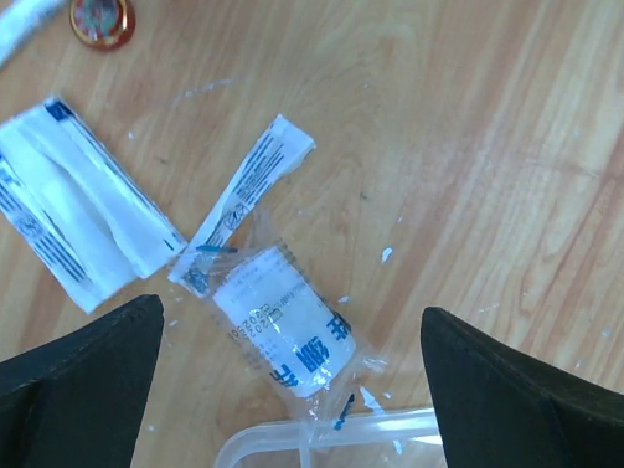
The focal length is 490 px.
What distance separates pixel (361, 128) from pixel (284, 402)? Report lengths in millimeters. Around 122 mm.
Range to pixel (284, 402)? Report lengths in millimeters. I'd say 208 mm.
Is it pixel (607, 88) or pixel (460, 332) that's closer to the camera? Pixel (460, 332) is nearer the lens.
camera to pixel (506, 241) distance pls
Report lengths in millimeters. Maybe 205 mm.
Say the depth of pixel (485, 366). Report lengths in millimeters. Estimated at 99 mm.
